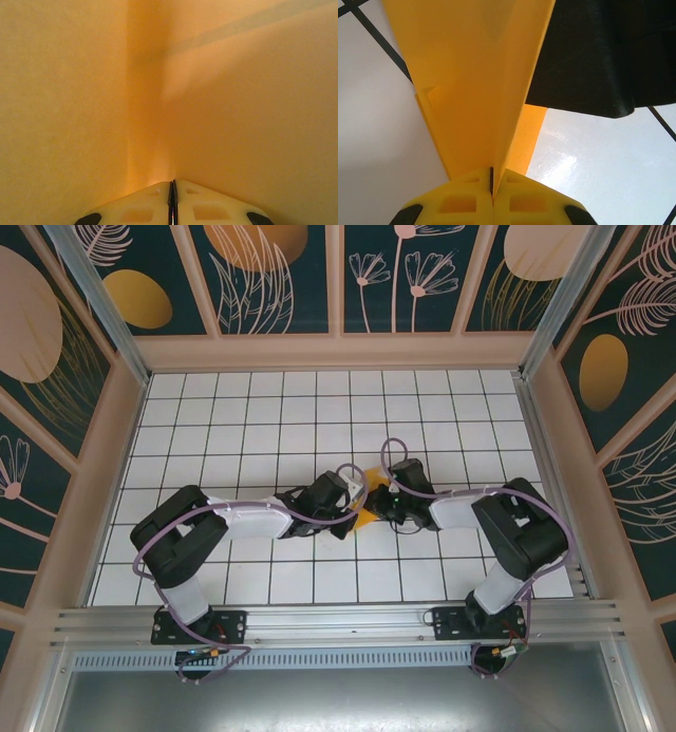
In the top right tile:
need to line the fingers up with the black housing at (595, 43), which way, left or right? Right
